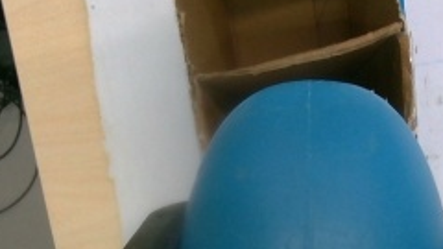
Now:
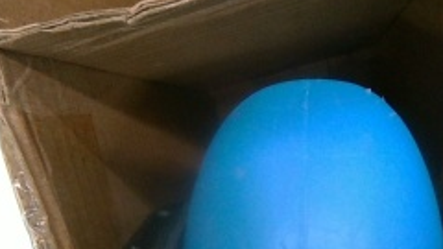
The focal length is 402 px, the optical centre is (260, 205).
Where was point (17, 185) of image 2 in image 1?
[199, 136]
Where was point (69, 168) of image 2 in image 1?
[211, 133]
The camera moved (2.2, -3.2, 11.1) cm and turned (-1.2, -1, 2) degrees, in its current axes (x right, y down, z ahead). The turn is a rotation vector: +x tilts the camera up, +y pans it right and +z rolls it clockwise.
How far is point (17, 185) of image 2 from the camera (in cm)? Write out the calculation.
Match in image 1: (199, 136)
Lens distortion: small
Corrected for the turn = (199, 136) rotated by (1.2, 1, -2) degrees = (203, 130)
Disparity in x = 203 − 17 = 186 px
Pixels from centre = 203 − 260 = -57 px
Depth = (focal length × move right − pixels from centre × move ahead) ÷ disparity = (402 × 2.2 − (-57) × 11.1) ÷ 186 = (884.4 − (-632.7)) ÷ 186 = 1517.1 ÷ 186 = 8.2 cm
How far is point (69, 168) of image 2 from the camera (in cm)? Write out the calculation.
Match in image 1: (211, 133)
Lens distortion: small
Corrected for the turn = (211, 133) rotated by (1.2, 1, -2) degrees = (215, 126)
Disparity in x = 215 − 69 = 146 px
Pixels from centre = 215 − 260 = -45 px
Depth = (focal length × move right − pixels from centre × move ahead) ÷ disparity = (402 × 2.2 − (-45) × 11.1) ÷ 146 = (884.4 − (-499.5)) ÷ 146 = 1383.9 ÷ 146 = 9.5 cm
